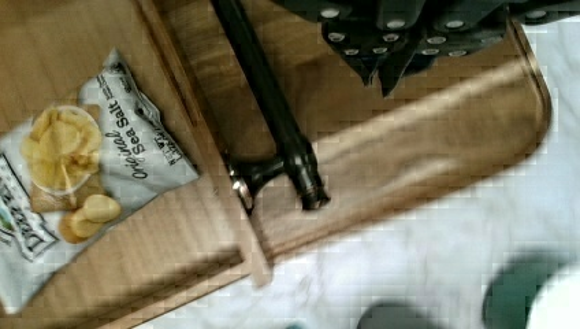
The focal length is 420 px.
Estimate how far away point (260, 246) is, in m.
0.288
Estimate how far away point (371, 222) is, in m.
0.379
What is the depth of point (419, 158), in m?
0.390
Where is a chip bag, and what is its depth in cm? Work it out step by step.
Location: (93, 158)
Edge pixels: (21, 127), (102, 235)
Span in the image = sqrt((102 - 21)^2 + (235 - 127)^2) = 135 px
True span: about 10.7 cm
Distance from the camera = focal length * true span / span in the image = 420 * 10.7 / 135 = 33.3 cm
